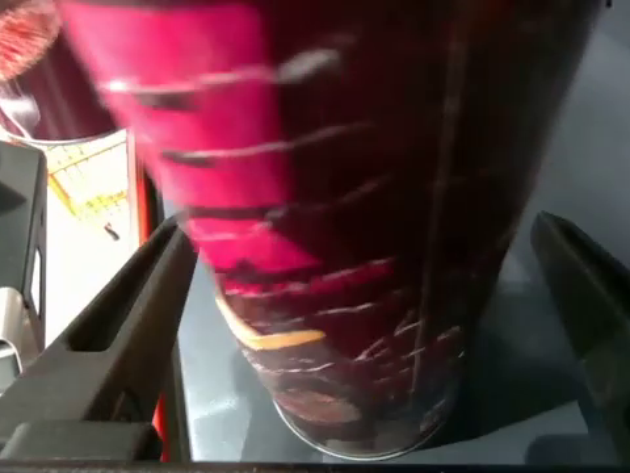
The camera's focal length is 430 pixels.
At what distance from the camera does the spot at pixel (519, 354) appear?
16.4 centimetres.

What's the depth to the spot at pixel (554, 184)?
20.5 centimetres.

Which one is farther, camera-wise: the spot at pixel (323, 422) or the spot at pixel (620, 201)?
The spot at pixel (620, 201).

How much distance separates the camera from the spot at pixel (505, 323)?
17.2 centimetres.

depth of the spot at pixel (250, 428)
15.7 centimetres.

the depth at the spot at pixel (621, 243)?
17.9 centimetres.

